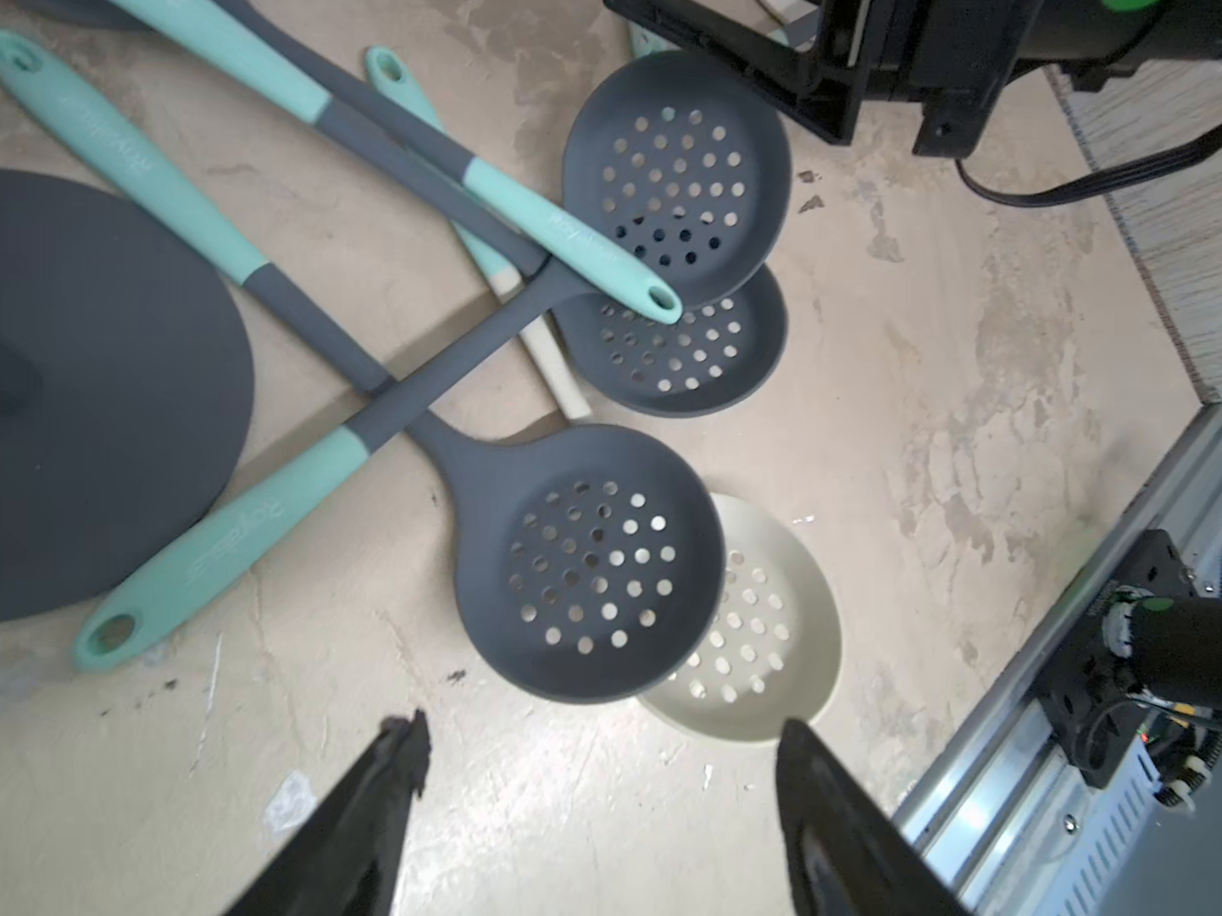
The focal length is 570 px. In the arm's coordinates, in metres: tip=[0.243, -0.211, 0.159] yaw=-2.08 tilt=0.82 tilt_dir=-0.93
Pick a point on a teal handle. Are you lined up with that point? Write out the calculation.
Teal handle: at (199, 565)
Spot straight below the gripper: (454, 653)
Error right in the picture ~ -0.085 m
Error up in the picture ~ 0.031 m
Picture right, in the arm's axes = (cos(yaw), sin(yaw)) = (cos(-2.08), sin(-2.08)) = (-0.487, -0.873)
Picture up, in the arm's axes = (-sin(yaw), cos(yaw)) = (0.873, -0.487)
Move = error right * picture right + error up * picture up = -0.085 * (-0.487, -0.873) + 0.031 * (0.873, -0.487) = (0.068, 0.059) m
Target = tip + move = (0.243, -0.211) + (0.068, 0.059) = (0.311, -0.152) m
Length of the move = sqrt(0.068**2 + 0.059**2) = 0.090 m
Lined up (within 0.02 m)? 0.090 >= 0.02, so no
